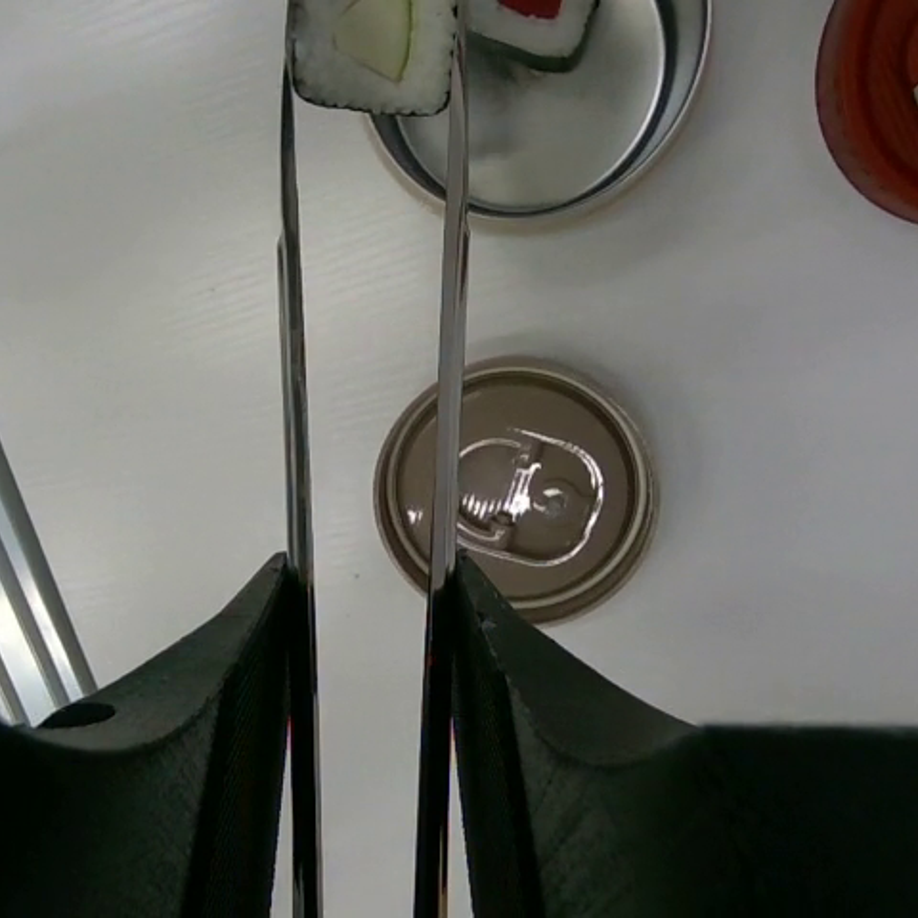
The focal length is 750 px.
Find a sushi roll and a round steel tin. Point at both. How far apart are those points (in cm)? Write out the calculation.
Sushi roll: pixel (366, 56), depth ≈ 17.9 cm
Round steel tin: pixel (563, 142), depth ≈ 27.9 cm
Difference in the image plane ≈ 7.4 cm
Depth difference = 27.9 - 17.9 = 10.0 cm
Total distance = √(difference in the image plane² + depth difference²) = √(7.4² + 10.0²) = 12.4 cm
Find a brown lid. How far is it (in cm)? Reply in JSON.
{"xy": [553, 463], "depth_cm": 31.3}
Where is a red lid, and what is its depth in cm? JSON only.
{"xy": [911, 67], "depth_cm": 24.4}
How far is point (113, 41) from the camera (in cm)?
29.8
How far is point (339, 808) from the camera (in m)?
0.389
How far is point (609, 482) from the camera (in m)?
0.310
